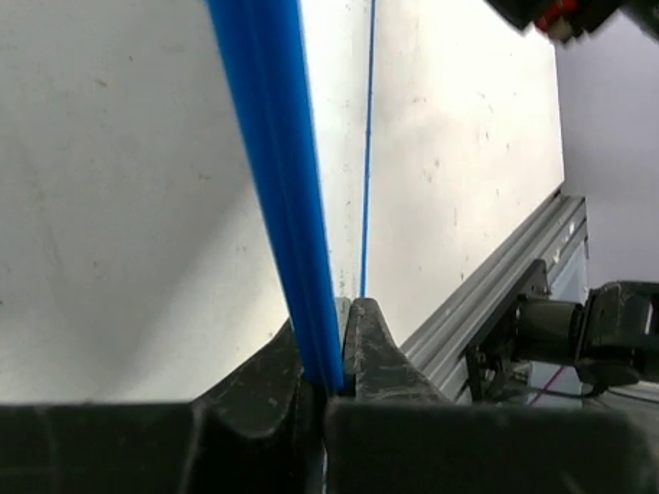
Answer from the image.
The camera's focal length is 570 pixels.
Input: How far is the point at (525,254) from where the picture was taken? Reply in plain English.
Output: Roughly 0.587 m.
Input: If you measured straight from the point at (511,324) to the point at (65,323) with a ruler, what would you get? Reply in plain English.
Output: Around 0.427 m, point to point.
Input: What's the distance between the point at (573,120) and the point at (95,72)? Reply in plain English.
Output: About 0.653 m.
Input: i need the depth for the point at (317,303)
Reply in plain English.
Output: The depth is 0.079 m.
